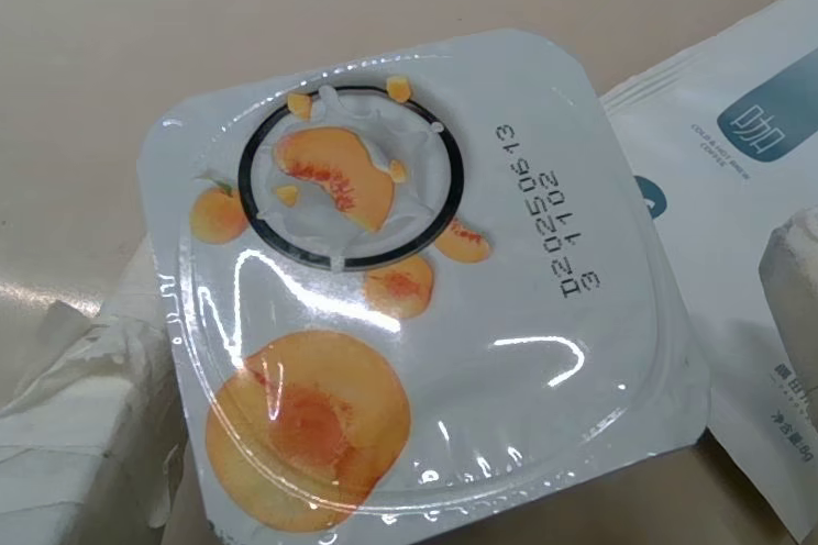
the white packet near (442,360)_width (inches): 2.4
